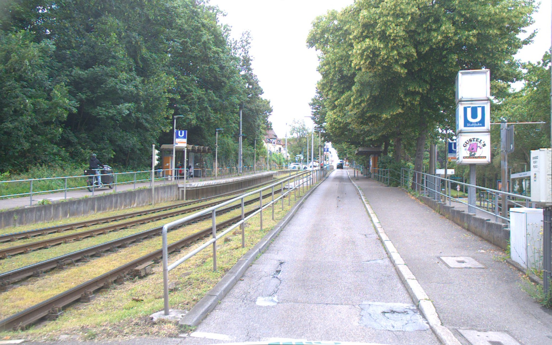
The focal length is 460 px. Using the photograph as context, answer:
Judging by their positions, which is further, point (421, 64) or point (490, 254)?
point (421, 64)

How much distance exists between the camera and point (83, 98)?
2753cm

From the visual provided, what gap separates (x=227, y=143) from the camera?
52.5 metres

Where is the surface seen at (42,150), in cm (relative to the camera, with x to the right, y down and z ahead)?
(-1364, -103, 2657)

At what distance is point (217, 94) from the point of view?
4612cm

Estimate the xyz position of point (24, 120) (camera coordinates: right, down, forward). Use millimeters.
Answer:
(-11959, -2192, 21642)

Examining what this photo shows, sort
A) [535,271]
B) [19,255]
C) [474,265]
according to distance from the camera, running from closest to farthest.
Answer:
[535,271], [474,265], [19,255]

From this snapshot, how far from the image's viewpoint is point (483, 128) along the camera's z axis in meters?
12.3

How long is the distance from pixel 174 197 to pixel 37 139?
8311 millimetres

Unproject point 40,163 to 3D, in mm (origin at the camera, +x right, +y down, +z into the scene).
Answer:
(-13049, -335, 25220)

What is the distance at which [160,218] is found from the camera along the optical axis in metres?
18.9

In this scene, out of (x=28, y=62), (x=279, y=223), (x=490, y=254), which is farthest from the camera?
(x=28, y=62)

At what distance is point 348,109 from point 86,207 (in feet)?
37.4

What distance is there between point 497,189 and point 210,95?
112 feet

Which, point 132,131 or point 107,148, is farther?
point 132,131

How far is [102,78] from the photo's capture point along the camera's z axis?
27930 mm

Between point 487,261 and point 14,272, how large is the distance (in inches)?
318

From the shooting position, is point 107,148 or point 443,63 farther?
point 107,148

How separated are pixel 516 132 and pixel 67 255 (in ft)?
32.1

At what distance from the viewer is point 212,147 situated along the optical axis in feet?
158

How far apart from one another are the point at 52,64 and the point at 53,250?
64.8ft

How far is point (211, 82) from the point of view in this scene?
41.6 meters

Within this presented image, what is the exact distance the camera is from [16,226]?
14988 mm
